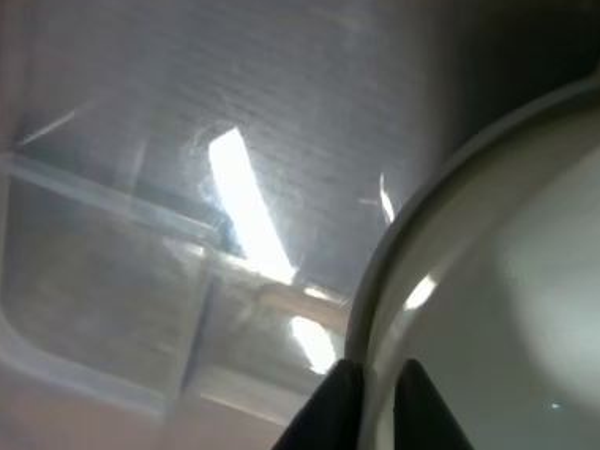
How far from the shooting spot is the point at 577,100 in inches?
4.61

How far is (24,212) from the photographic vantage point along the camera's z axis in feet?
0.551

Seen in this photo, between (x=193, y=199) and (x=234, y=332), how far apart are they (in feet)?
0.152

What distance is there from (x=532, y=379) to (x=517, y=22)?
0.306ft

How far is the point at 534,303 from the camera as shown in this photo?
0.129 meters

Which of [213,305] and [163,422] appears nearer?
[213,305]

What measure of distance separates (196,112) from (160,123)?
0.037 ft

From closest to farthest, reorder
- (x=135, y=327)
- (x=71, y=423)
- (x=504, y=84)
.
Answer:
1. (x=504, y=84)
2. (x=135, y=327)
3. (x=71, y=423)

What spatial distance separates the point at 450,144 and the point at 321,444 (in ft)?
0.293

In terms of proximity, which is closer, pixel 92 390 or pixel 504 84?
pixel 504 84

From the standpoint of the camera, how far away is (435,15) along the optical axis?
118 mm

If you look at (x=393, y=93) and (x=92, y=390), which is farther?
(x=92, y=390)

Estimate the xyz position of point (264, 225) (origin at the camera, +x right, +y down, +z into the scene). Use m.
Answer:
(-0.010, 0.000, 0.152)

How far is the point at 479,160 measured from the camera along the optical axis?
0.128 metres

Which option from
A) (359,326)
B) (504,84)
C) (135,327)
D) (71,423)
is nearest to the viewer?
(504,84)

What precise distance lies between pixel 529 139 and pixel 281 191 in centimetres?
6.8

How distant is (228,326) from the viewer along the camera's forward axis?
170 millimetres

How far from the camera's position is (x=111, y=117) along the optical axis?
0.148 m

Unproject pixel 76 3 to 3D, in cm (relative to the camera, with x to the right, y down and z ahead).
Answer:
(-5.6, -5.6, 13.7)

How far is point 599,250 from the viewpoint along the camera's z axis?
12.1cm

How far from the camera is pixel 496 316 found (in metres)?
0.130

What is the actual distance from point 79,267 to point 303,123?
8.8cm

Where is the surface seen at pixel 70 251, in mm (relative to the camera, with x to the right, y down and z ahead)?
(-70, 8, 171)
